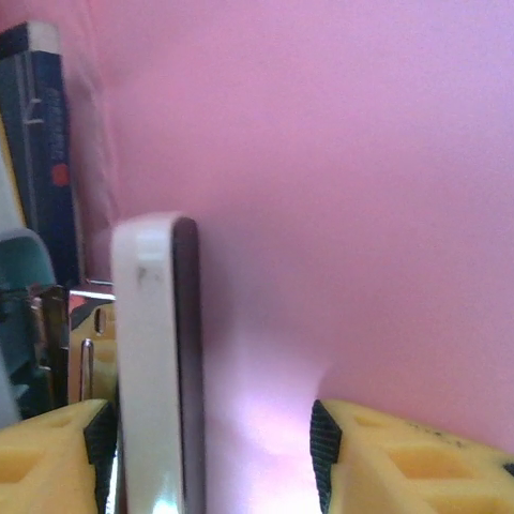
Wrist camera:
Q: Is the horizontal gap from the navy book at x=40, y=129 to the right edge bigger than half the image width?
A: Yes.
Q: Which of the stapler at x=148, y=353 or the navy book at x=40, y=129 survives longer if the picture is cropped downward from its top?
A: The stapler.
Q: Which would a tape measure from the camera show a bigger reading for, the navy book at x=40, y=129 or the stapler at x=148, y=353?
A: The navy book.
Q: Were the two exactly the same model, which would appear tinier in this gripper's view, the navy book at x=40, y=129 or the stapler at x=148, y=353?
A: The navy book.
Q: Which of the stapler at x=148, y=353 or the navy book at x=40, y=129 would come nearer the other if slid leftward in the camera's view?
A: The stapler.
